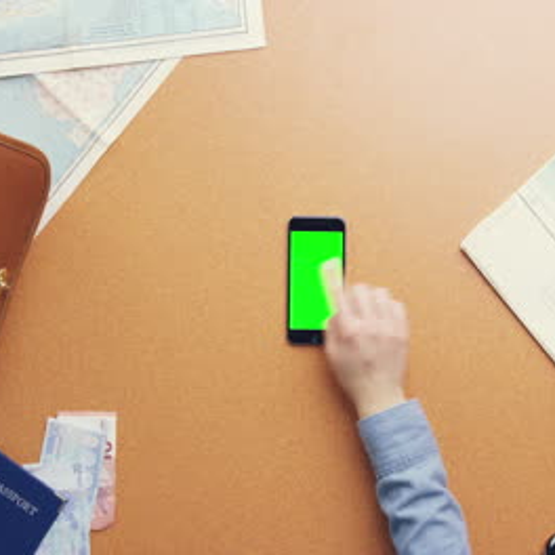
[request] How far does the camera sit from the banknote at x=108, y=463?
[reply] 78.8 centimetres
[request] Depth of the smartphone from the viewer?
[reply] 80.4 centimetres
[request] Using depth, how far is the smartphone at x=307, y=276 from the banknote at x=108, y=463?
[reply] 29.7 centimetres
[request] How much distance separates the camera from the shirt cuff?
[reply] 74.7 centimetres
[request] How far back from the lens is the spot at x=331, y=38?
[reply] 82.6 centimetres
